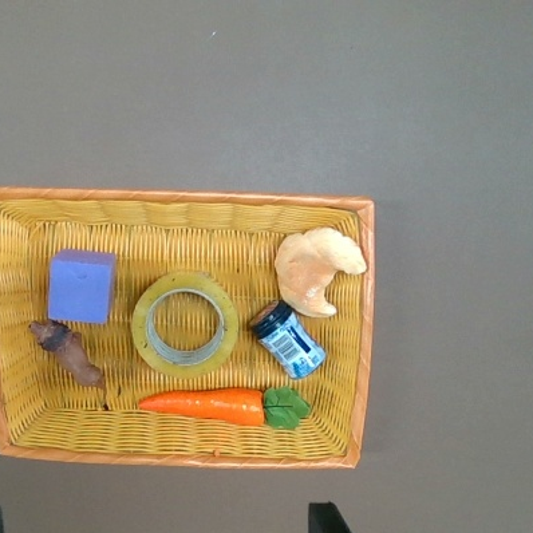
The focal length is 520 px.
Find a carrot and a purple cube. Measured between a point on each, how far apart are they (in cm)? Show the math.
Carrot: pixel (232, 405), depth ≈ 57.7 cm
Purple cube: pixel (79, 273), depth ≈ 52.0 cm
Offset across the image ≈ 21.1 cm
Depth offset = 57.7 - 52.0 = 5.7 cm
Total distance = sqrt(offset across the image^2 + depth offset^2) = sqrt(21.1^2 + 5.7^2) = 21.9 cm
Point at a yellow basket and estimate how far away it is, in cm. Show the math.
Position in the image: (222, 235)
Edge pixels: (168, 464), (175, 193)
Size in the image = sqrt((175 - 168)^2 + (464 - 193)^2) = 271 px
Physical size ≈ 28.3 cm
Depth = focal length * physical size / size in the image = 520 * 28.3 / 271 = 54.3 cm
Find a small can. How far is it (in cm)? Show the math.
Position in the image: (276, 327)
Edge pixels: (264, 310), (312, 371)
Size in the image = sqrt((312 - 264)^2 + (371 - 310)^2) = 78 px
Physical size ≈ 8.2 cm
Depth = focal length * physical size / size in the image = 520 * 8.2 / 78 = 54.7 cm
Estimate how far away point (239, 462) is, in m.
0.557
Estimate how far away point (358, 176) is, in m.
0.557
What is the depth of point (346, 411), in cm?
55.7
